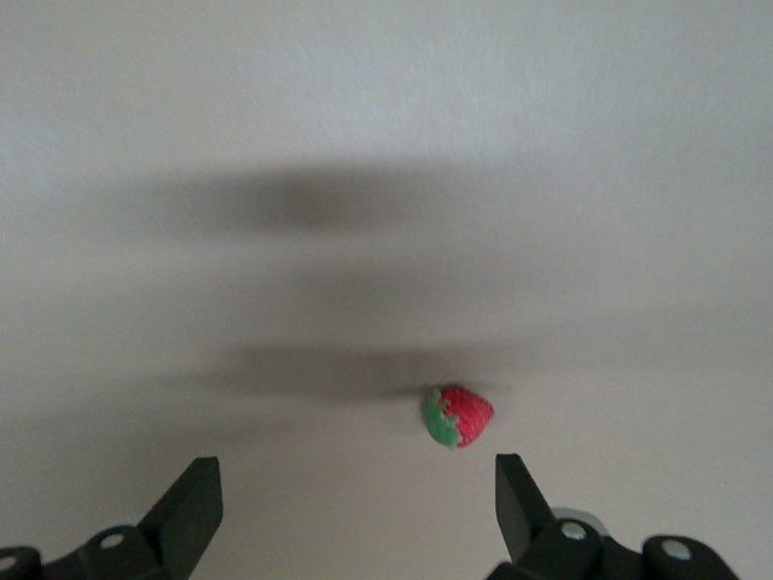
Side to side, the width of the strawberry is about 3.3 centimeters.
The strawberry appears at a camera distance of 23.9 centimeters.
